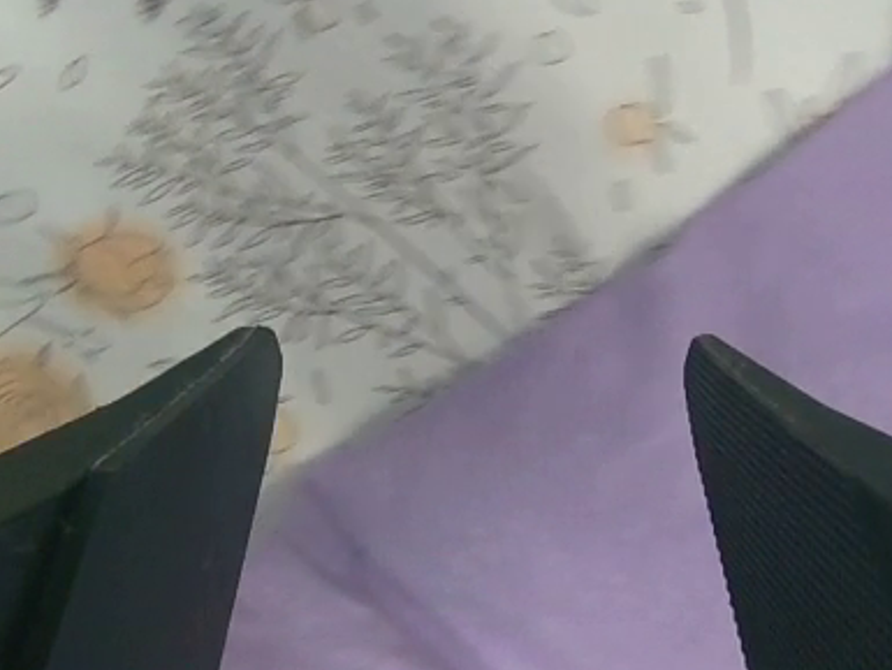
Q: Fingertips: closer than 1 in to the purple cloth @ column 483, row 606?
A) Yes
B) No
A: B)
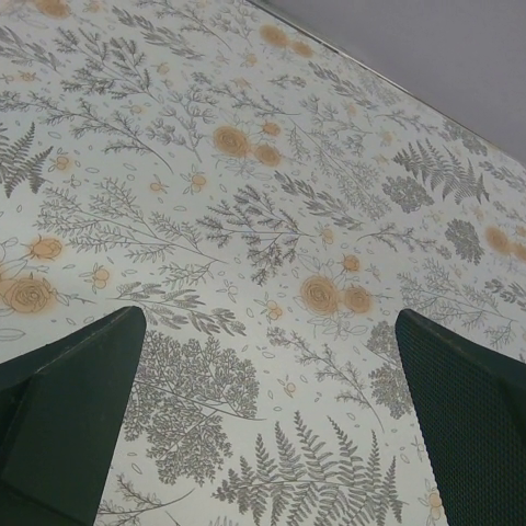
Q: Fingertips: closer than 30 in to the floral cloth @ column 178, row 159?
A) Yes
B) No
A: A)
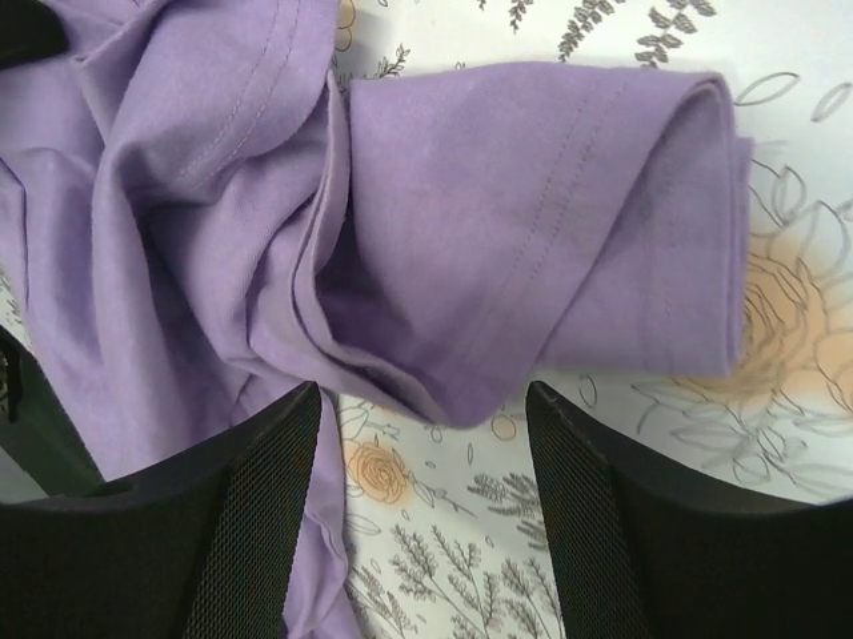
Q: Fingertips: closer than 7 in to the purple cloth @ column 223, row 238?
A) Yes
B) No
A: A)
